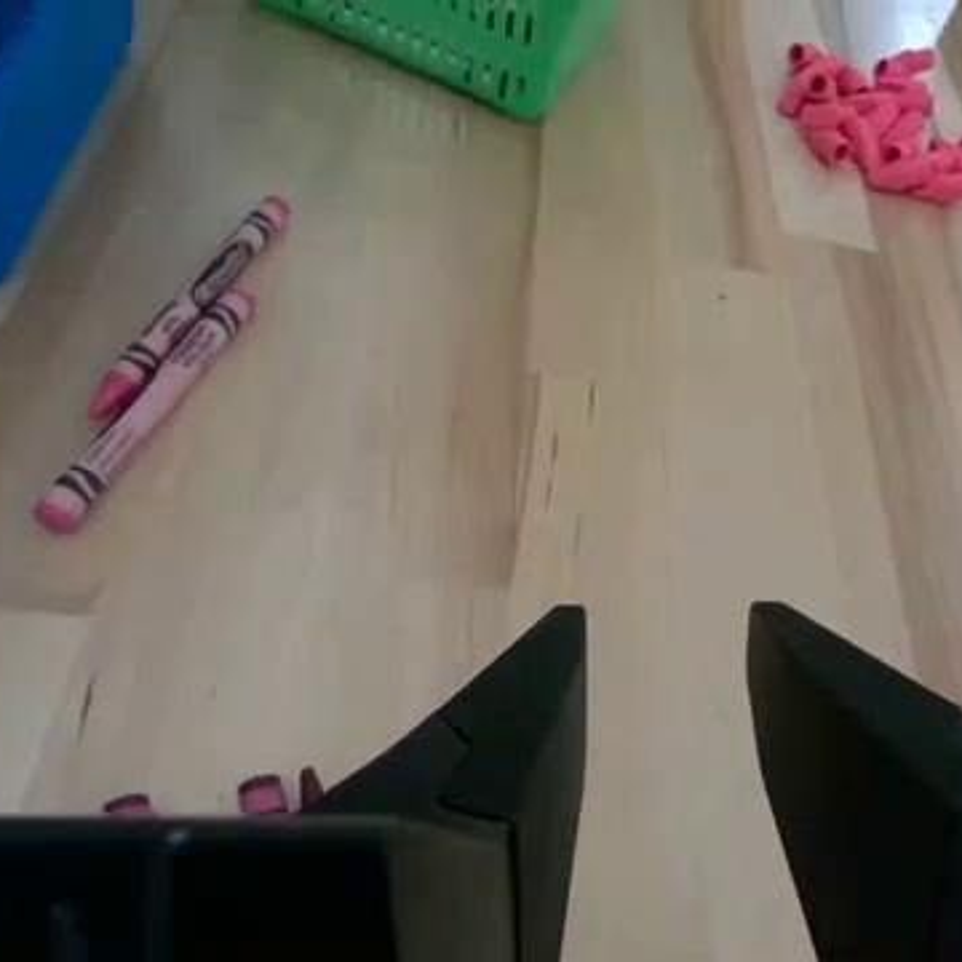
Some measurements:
Suppose the image is cut in two down the middle and only the left piece is saved. Is the pink crayon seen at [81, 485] in the saved piece? Answer in JSON.

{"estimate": "yes"}

Moving sideways at a steady speed, the pink crayon would exit the picture slowest by heading which way, left or right? Answer in JSON.

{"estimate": "right"}

